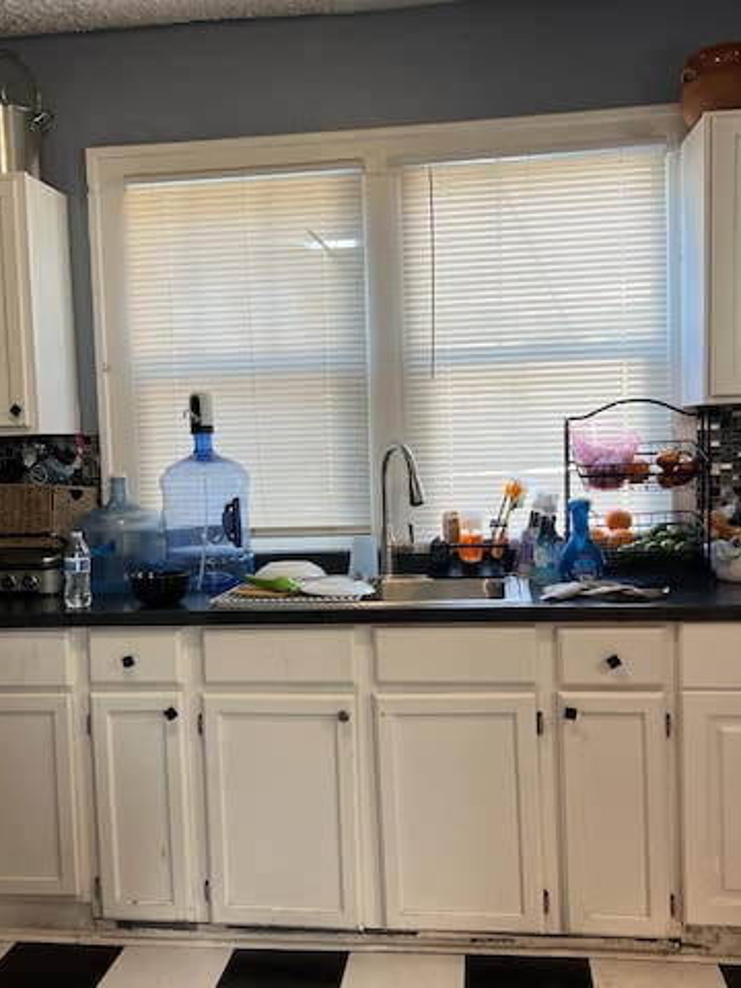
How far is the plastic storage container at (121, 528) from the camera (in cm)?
286.5
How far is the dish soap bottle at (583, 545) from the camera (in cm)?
255.5
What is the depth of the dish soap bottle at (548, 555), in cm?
259.8
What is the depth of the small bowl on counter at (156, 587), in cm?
245.1
